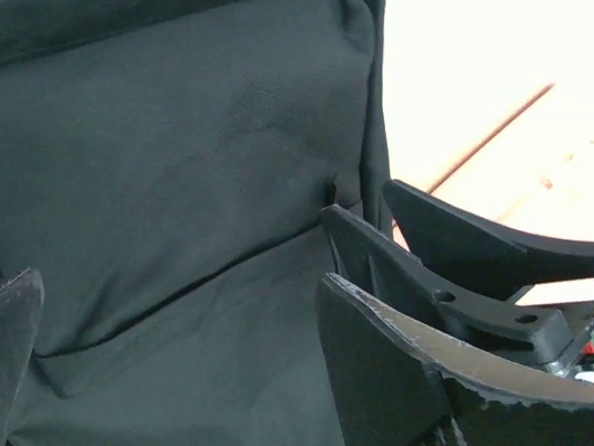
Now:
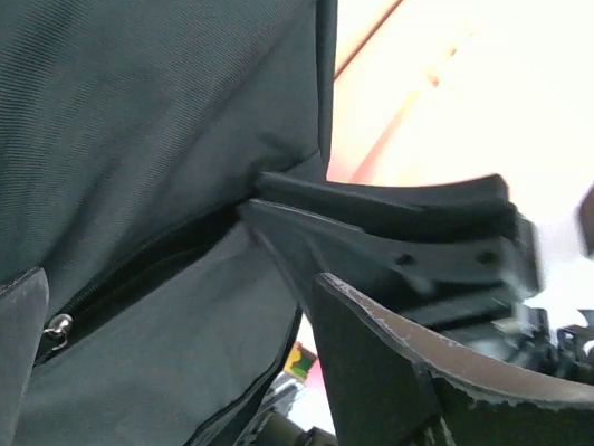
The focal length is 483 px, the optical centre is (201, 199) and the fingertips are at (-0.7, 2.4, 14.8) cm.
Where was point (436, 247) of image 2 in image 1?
[480, 297]
